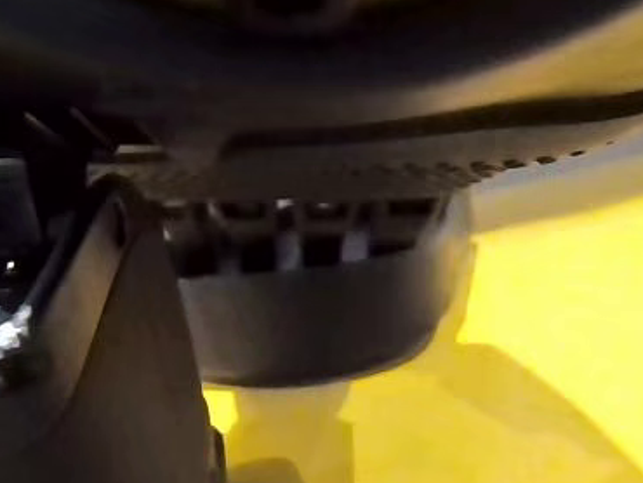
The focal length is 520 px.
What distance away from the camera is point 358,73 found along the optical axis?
49 millimetres

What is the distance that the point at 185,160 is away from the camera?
0.198 ft

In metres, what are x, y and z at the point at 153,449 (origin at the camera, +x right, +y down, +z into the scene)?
(-0.020, 0.025, 0.061)

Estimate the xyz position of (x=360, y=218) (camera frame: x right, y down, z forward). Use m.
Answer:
(0.009, -0.006, 0.134)

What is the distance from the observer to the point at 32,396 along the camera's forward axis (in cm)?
4.4

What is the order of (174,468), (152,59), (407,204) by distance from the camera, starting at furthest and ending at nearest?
1. (407,204)
2. (174,468)
3. (152,59)

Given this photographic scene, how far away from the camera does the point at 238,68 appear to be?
47 mm

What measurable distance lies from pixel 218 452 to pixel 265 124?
0.230ft

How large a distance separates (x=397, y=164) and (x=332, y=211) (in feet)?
0.21

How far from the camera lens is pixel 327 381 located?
0.13 meters

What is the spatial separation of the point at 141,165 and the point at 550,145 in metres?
0.05

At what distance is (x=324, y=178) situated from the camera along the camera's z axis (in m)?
0.07

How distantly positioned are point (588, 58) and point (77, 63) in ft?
0.15

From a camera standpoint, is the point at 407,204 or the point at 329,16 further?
the point at 407,204

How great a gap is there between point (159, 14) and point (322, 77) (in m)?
0.01

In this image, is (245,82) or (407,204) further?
(407,204)

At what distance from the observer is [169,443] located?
64 mm

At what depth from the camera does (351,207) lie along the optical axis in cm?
13.0

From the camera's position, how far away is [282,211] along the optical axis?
125 mm

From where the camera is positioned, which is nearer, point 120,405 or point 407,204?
point 120,405

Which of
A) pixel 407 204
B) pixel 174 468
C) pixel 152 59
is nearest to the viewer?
pixel 152 59

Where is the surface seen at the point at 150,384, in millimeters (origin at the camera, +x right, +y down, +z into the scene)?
(-21, 17, 61)

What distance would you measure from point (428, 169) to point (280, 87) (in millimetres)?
27
